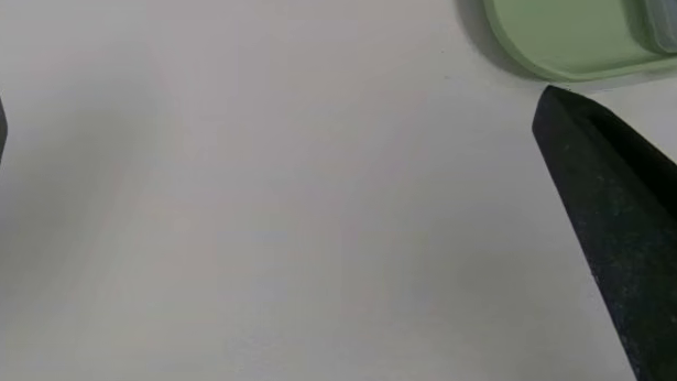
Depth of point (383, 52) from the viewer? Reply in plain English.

28.6cm or so.

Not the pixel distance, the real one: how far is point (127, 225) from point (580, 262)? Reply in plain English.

Best guess: 17.6cm.

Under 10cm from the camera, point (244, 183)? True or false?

false

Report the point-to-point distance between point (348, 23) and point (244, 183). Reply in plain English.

It's about 7.6cm.

